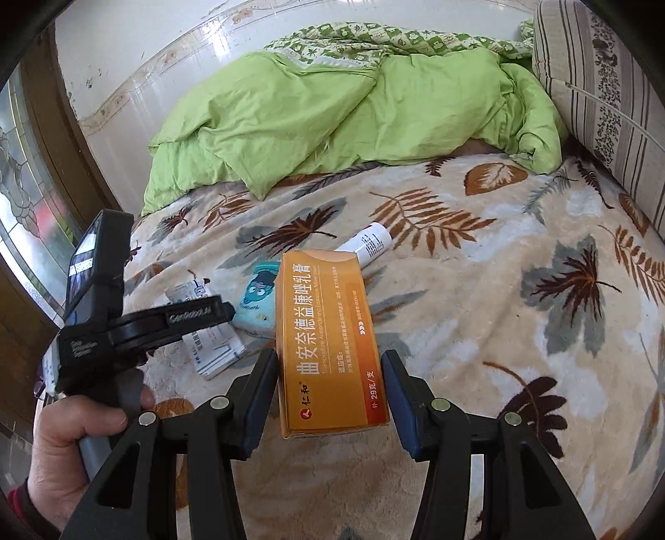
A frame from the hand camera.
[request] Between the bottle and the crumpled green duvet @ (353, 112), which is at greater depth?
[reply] crumpled green duvet
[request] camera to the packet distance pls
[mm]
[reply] 226
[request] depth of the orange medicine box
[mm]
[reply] 117
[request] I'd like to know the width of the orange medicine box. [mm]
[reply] 47
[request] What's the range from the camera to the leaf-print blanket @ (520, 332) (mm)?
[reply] 156
